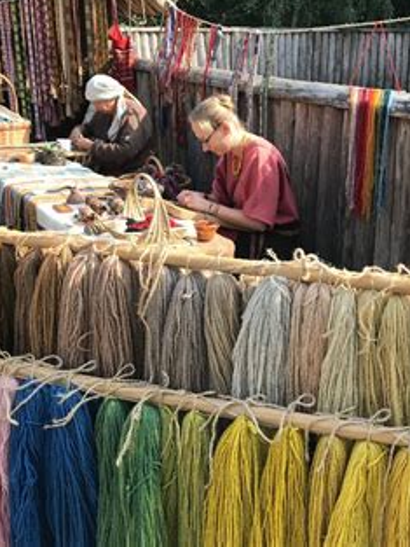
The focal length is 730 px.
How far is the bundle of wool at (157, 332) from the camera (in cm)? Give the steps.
Edges: (165, 266), (148, 381)
Physical span ≈ 32.6 cm
Span in the image = √((165 - 148)² + (381 - 266)²) = 116 px
Distance from the camera = focal length × physical span / span in the image = 730 × 32.6 / 116 = 205.2 cm
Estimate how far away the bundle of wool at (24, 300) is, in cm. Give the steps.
Edges: (32, 247), (16, 353)
Physical span ≈ 31.8 cm
Span in the image = √((32 - 16)² + (353 - 247)²) = 107 px
Distance from the camera = focal length × physical span / span in the image = 730 × 31.8 / 107 = 217.0 cm
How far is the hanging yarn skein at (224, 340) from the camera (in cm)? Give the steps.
Edges: (222, 272), (222, 394)
Physical span ≈ 33.4 cm
Span in the image = 394 - 272 = 122 px
Distance from the camera = focal length × physical span / span in the image = 730 × 33.4 / 122 = 199.9 cm
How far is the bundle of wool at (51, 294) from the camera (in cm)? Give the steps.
Edges: (56, 246), (37, 357)
Physical span ≈ 32.7 cm
Span in the image = √((56 - 37)² + (357 - 246)²) = 113 px
Distance from the camera = focal length × physical span / span in the image = 730 × 32.7 / 113 = 211.2 cm
